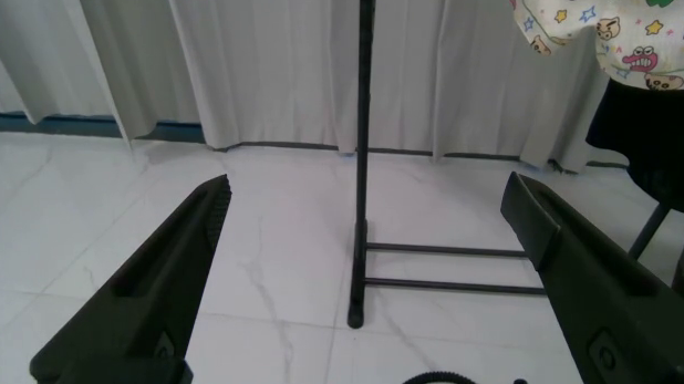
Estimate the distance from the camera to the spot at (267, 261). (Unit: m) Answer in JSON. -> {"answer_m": 1.1}
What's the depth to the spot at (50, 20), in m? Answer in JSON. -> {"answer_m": 1.4}
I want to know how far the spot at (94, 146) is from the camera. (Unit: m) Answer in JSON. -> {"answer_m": 1.6}
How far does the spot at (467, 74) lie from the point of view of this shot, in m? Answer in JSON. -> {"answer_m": 1.4}
